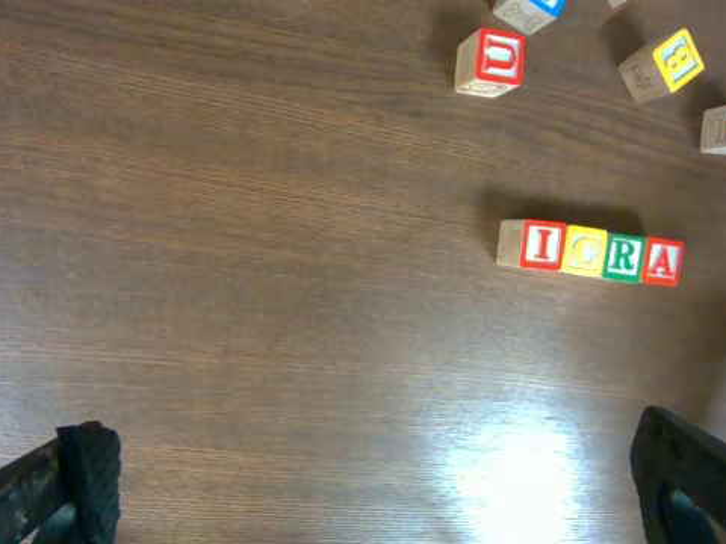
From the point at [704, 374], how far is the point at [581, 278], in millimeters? 139 mm.
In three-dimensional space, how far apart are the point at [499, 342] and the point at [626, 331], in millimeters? 103 mm.
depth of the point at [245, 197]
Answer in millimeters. 291 mm.
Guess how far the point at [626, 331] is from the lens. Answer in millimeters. 362 mm.
